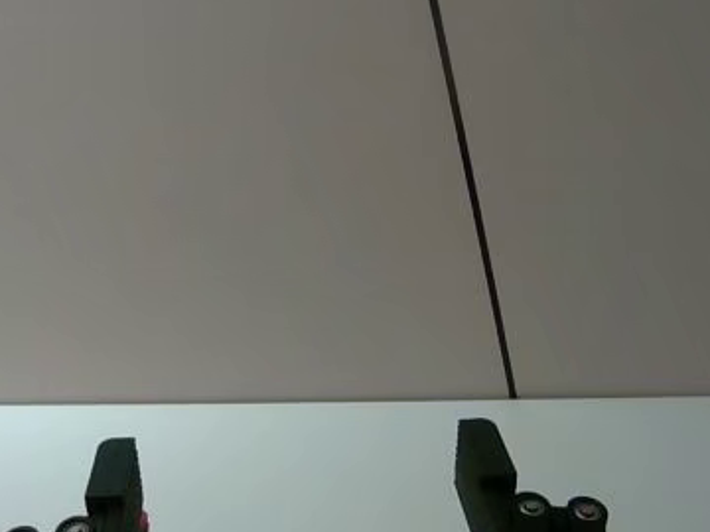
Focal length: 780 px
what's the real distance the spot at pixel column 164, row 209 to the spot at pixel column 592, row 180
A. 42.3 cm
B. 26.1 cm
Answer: B.
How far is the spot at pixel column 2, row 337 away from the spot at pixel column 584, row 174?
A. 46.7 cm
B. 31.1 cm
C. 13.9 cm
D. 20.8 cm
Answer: A.
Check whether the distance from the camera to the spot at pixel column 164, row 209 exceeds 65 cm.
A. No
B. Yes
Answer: A.
